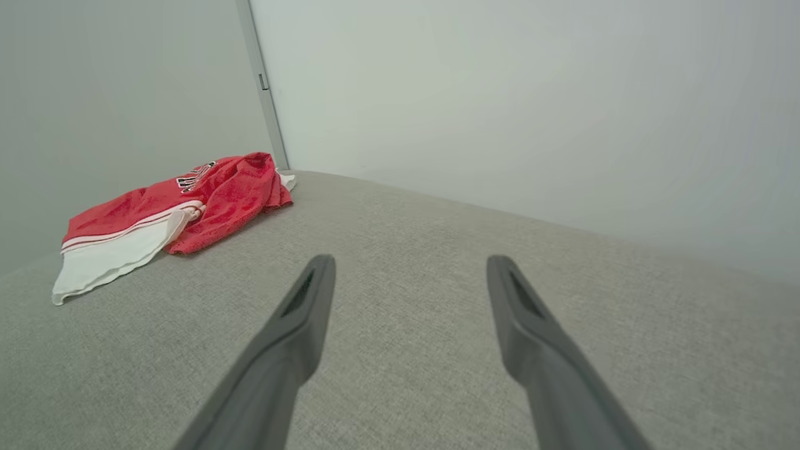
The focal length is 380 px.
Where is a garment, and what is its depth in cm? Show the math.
Location: (178, 215)
Edges: (64, 260), (281, 175)
Span in the image = sqrt((281 - 64)^2 + (260 - 175)^2) = 233 px
True span ≈ 24.6 cm
Depth = focal length * true span / span in the image = 380 * 24.6 / 233 = 40.1 cm
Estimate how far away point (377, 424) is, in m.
0.198
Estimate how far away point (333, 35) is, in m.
0.715
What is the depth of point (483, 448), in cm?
18.3
